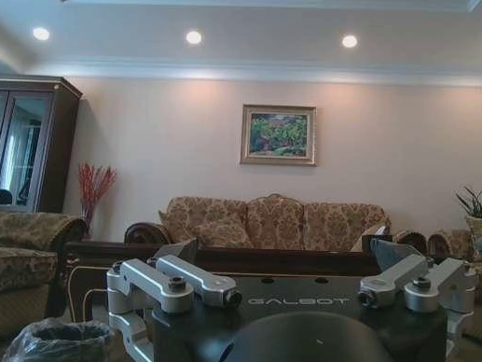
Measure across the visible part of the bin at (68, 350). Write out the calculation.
Physical size ≈ 27.1 cm
Opposite edges: (6, 350), (109, 350)
Apparent size = 109 - 6 = 103 px
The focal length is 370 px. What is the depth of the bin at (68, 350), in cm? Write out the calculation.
Depth = focal length · physical size / apparent size = 370 · 27.1 / 103 = 97.3 cm
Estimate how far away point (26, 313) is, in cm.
191.3
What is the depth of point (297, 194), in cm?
371.7
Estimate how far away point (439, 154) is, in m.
3.804
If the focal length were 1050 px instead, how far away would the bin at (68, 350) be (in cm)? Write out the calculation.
Depth = focal length · physical size / apparent size = 1050 · 27.1 / 103 = 276.3 cm
